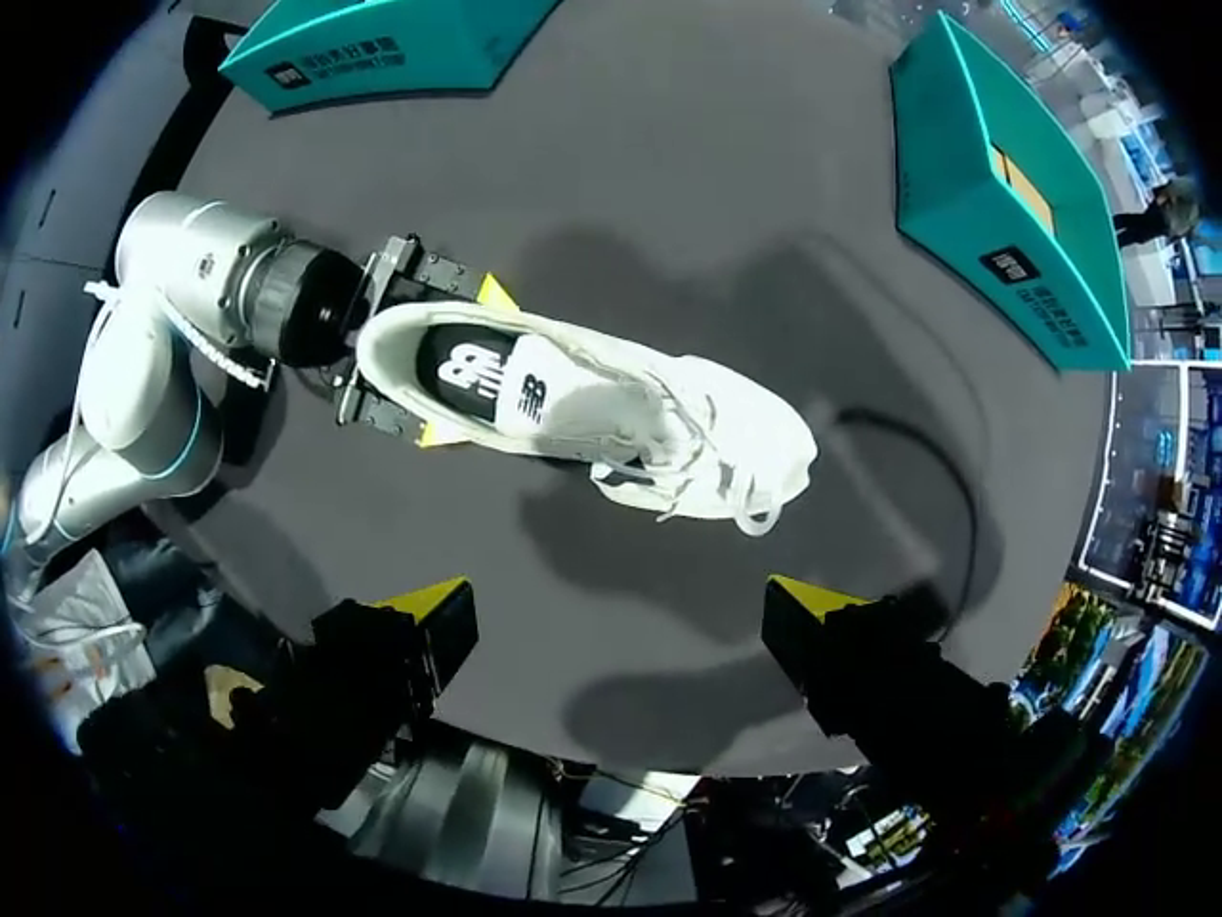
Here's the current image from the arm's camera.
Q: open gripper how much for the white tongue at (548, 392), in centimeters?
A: 4.0 cm.
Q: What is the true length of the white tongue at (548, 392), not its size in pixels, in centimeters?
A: 6.0 cm.
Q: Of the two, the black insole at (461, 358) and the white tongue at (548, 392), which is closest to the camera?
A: The white tongue.
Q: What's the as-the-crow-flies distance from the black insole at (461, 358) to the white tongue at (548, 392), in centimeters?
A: 9.2 cm.
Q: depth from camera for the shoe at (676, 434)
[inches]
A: 8.5 in.
